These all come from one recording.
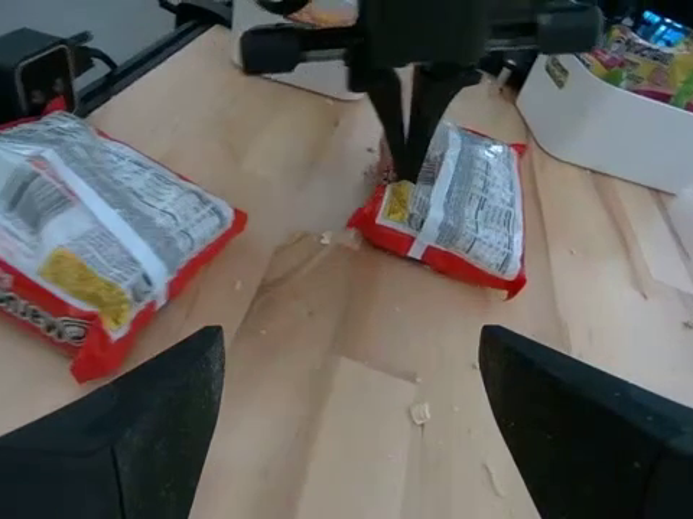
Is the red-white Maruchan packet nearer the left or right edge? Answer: left
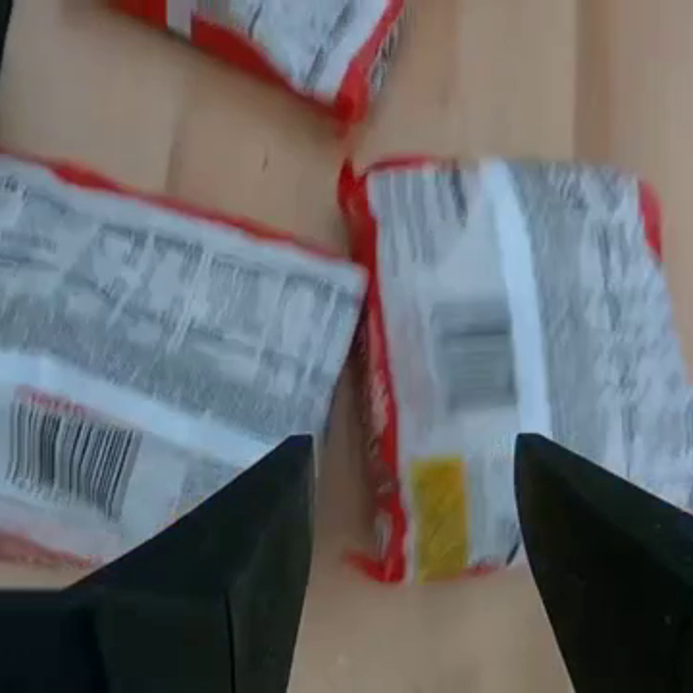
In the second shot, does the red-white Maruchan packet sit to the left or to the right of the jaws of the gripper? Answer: right
